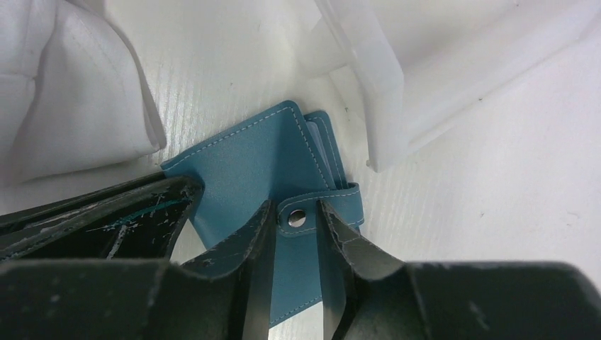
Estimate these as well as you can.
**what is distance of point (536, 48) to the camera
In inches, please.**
4.8

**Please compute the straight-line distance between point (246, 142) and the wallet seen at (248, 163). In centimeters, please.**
1.0

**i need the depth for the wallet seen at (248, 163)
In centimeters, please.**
14.9

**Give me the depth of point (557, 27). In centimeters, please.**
12.0

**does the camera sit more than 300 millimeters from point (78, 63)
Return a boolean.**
False

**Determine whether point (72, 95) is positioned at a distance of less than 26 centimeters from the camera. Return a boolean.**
True

